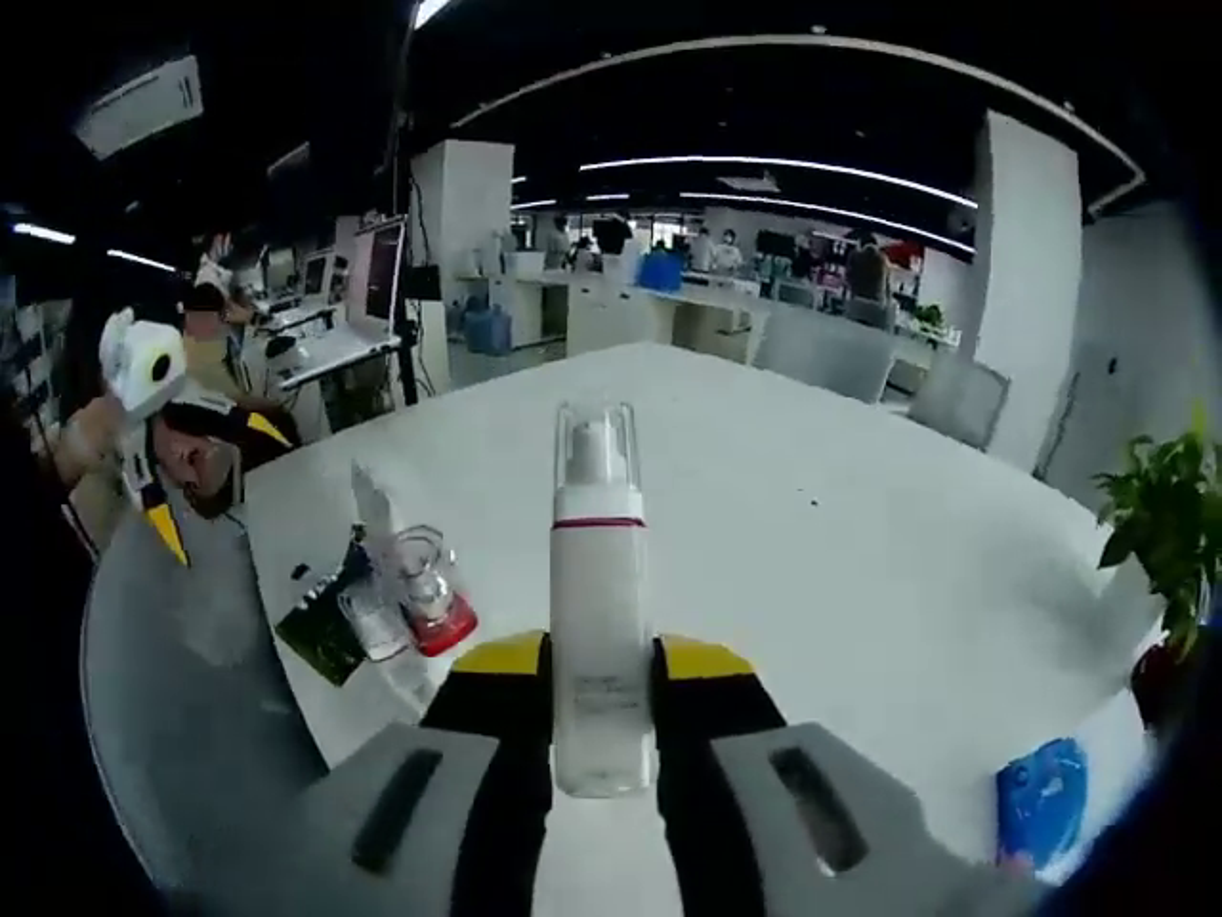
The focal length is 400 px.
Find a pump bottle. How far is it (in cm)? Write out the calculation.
Position in the image: (600, 593)
Edge pixels: (550, 600), (646, 600)
Apparent size = 646 - 550 = 96 px
Physical size: about 2.6 cm
Depth = focal length * physical size / apparent size = 400 * 2.6 / 96 = 10.8 cm
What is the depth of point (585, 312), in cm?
307.7
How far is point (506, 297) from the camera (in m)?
3.517
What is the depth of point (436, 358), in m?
2.138
